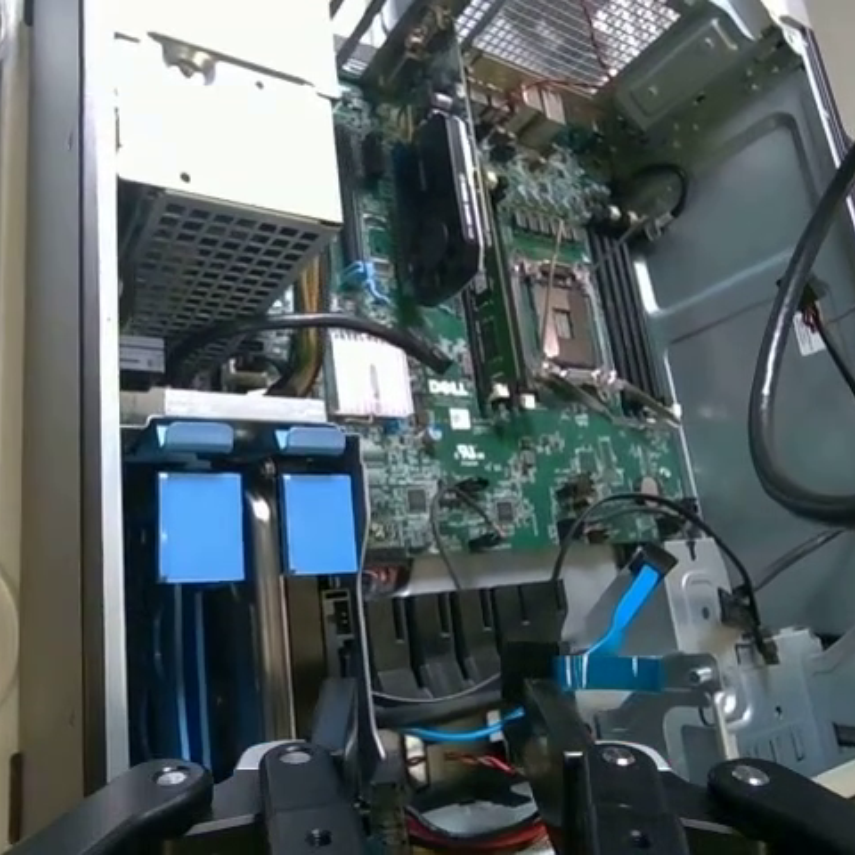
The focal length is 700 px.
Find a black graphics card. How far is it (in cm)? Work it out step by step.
Location: (437, 205)
Endpoints: (437, 111), (442, 301)
Apparent size = √((442 − 437)² + (301 − 111)²) = 190 px
Real size ≈ 9.9 cm
Distance = focal length × real size ÷ apparent size = 700 × 9.9 ÷ 190 = 36.5 cm
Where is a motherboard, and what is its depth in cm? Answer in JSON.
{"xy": [531, 446], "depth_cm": 41.9}
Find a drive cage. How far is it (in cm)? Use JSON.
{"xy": [138, 586], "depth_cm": 17.9}
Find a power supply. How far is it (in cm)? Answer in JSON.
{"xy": [221, 212], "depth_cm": 18.9}
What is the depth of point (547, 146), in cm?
50.0
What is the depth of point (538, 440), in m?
0.423
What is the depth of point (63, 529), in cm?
16.1
